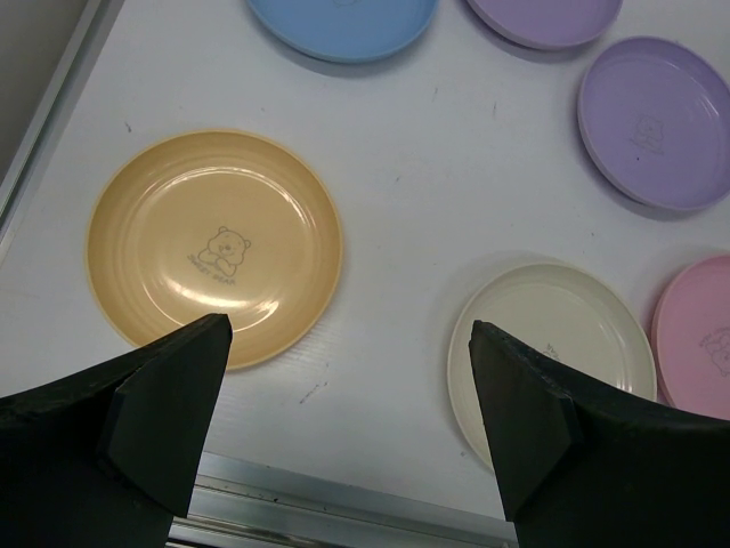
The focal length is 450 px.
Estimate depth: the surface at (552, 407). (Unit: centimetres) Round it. 8 centimetres
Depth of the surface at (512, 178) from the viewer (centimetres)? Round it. 44 centimetres
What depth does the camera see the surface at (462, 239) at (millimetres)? 418 millimetres
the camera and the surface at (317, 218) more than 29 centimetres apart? Yes
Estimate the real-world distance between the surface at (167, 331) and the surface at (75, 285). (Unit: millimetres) 83 millimetres
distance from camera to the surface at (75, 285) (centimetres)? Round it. 35 centimetres
